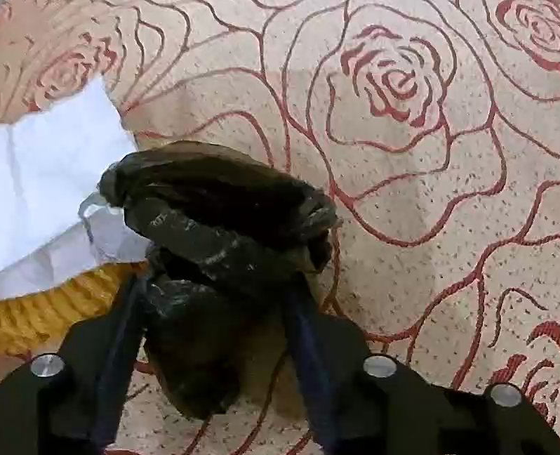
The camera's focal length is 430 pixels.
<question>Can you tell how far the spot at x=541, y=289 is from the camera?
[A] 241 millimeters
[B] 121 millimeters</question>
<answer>B</answer>
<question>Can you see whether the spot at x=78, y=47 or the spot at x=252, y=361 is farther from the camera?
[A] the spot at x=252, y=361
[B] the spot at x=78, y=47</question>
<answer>B</answer>
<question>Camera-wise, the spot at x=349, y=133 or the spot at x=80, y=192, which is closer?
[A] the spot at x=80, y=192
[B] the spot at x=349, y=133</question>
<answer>A</answer>
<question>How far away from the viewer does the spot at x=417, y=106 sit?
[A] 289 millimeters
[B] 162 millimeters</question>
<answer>B</answer>
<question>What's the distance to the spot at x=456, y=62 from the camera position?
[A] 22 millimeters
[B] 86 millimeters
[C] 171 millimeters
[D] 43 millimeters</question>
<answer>C</answer>
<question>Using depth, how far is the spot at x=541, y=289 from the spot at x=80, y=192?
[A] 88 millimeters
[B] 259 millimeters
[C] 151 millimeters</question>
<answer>C</answer>
